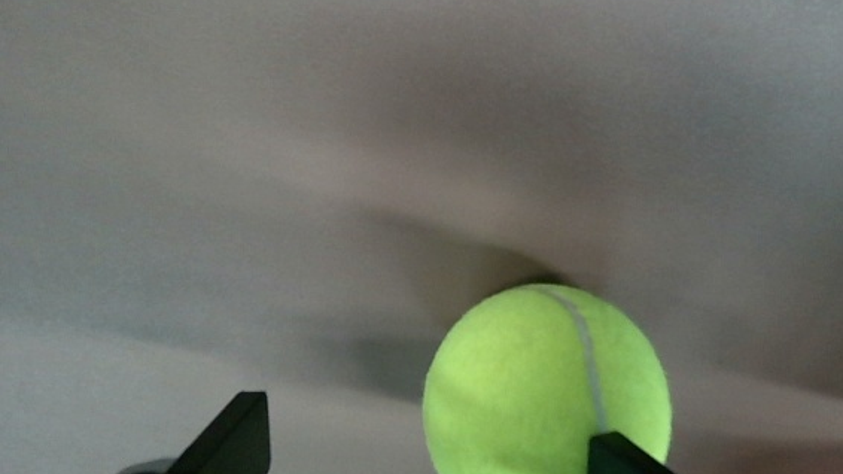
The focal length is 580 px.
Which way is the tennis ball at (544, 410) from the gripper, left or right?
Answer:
right
